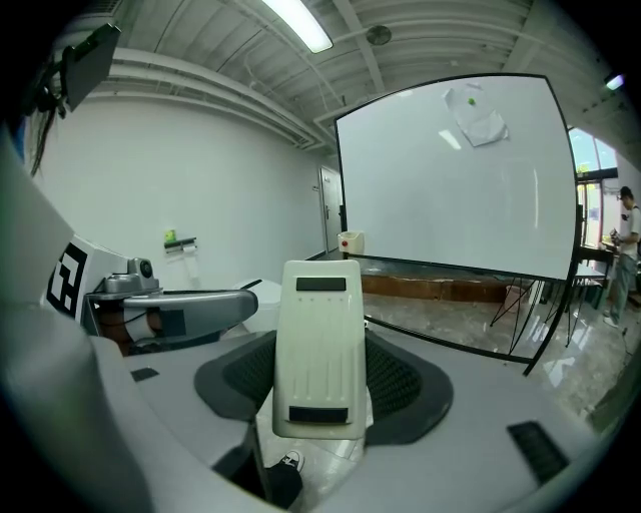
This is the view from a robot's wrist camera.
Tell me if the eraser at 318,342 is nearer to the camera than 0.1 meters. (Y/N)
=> Y
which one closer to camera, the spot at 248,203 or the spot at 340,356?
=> the spot at 340,356
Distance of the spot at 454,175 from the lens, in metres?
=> 0.47 meters
